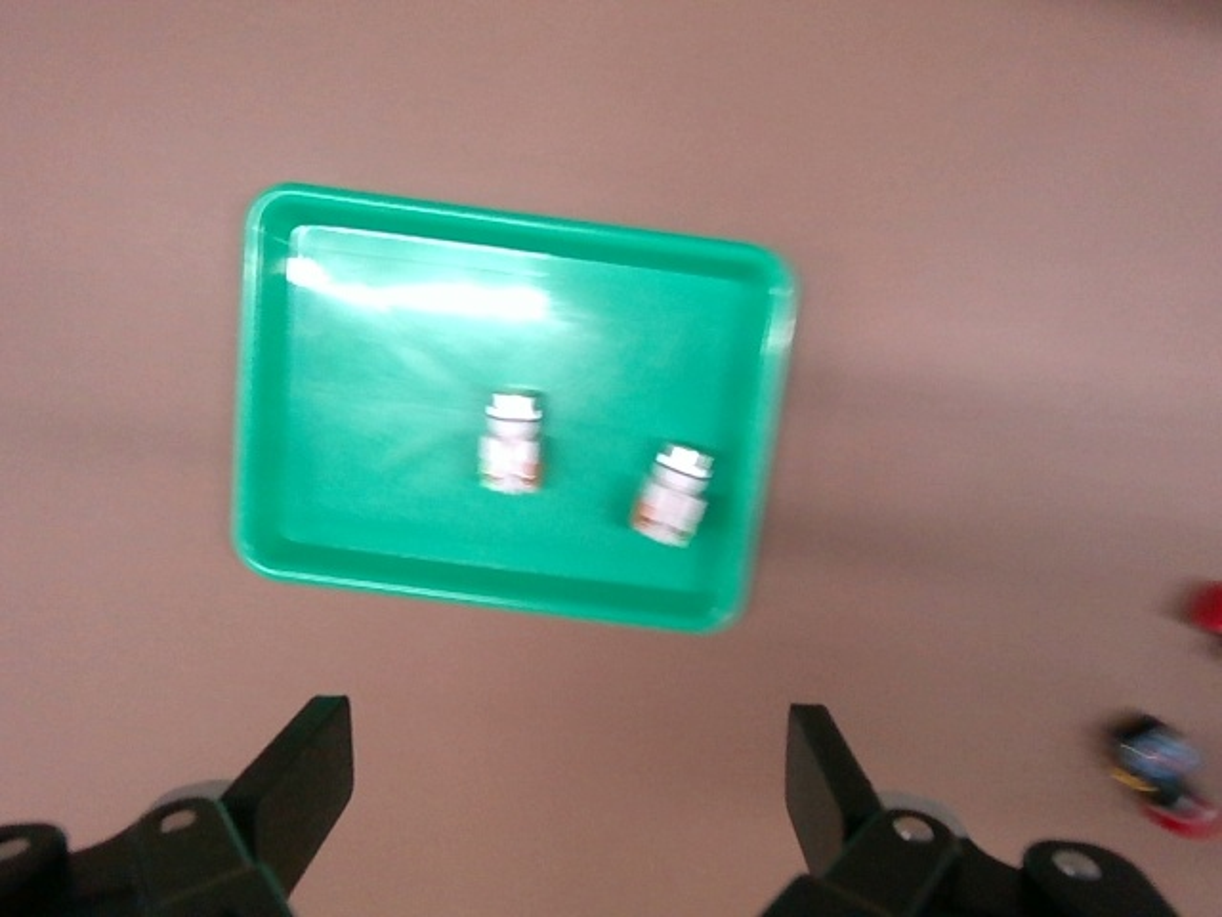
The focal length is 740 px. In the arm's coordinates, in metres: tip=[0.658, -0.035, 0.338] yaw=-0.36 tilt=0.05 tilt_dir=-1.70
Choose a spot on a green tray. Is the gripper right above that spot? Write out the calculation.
Green tray: pixel (392, 310)
Going straight down, the gripper lands at: (596, 492)
Gap right in the picture ≈ -0.130 m
Gap up in the picture ≈ 0.123 m
Picture right, in the arm's axes = (cos(yaw), sin(yaw)) = (cos(-0.36), sin(-0.36)) = (0.936, -0.352)
Picture up, in the arm's axes = (-sin(yaw), cos(yaw)) = (0.352, 0.936)
Move = gap right × picture right + gap up × picture up = -0.130 × (0.936, -0.352) + 0.123 × (0.352, 0.936) = (-0.078, 0.161) m
Goal = tip + move = (0.658, -0.035) + (-0.078, 0.161) = (0.580, 0.126) m
Length of the move = √((-0.078)² + 0.161²) = 0.179 m
Lined up (within 0.02 m)? 0.179 ≥ 0.02, so no
